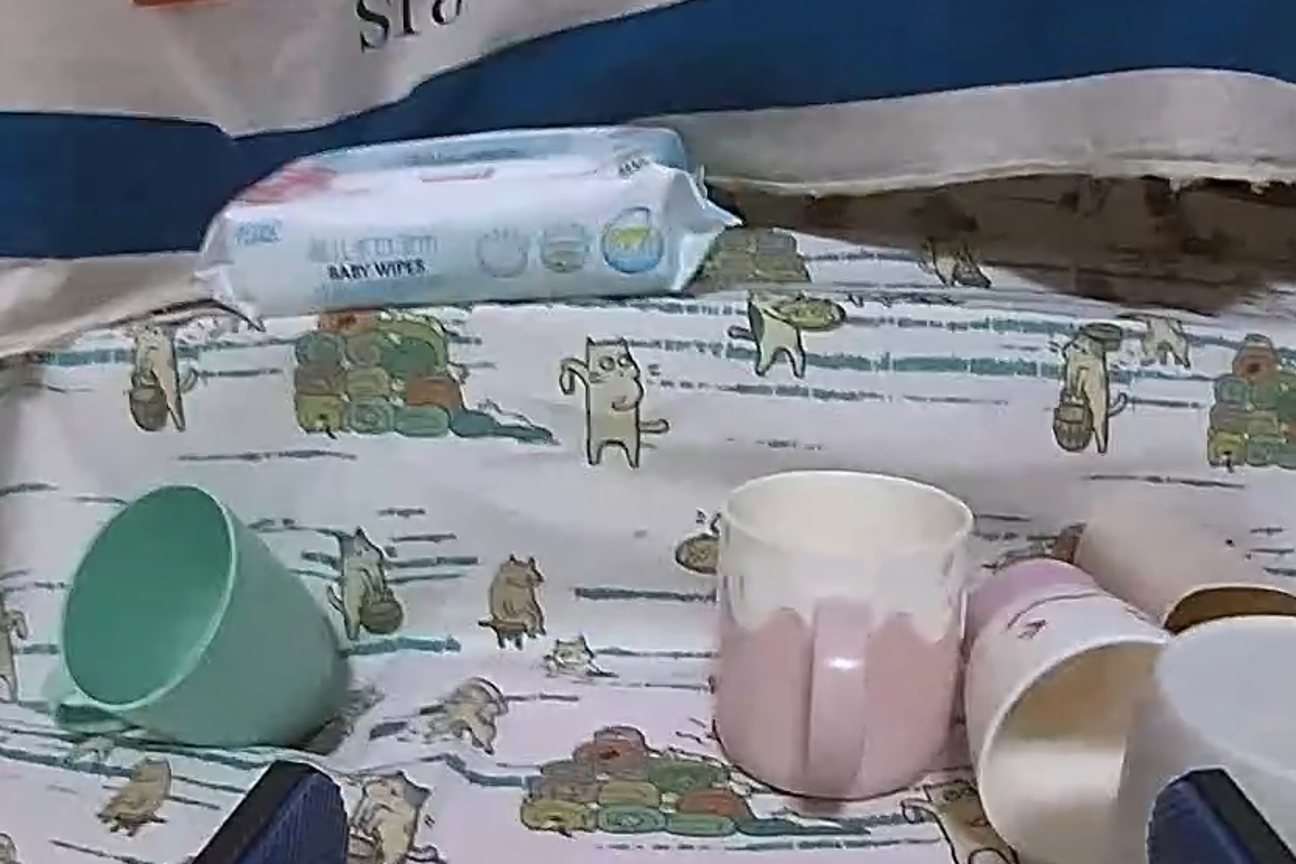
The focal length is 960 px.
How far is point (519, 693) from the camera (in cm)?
35.7
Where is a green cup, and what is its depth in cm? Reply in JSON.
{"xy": [179, 589], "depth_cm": 33.1}
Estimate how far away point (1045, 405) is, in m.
0.383
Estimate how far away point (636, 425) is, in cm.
37.1
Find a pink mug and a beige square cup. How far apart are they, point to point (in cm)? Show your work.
Pink mug: at (845, 575), depth ≈ 27.6 cm
Beige square cup: at (1148, 547), depth ≈ 36.1 cm
Difference across the image ≈ 13.4 cm
Depth difference = 36.1 − 27.6 = 8.5 cm
Straight-line distance = √(difference across the image² + depth difference²) = √(13.4² + 8.5²) = 15.9 cm
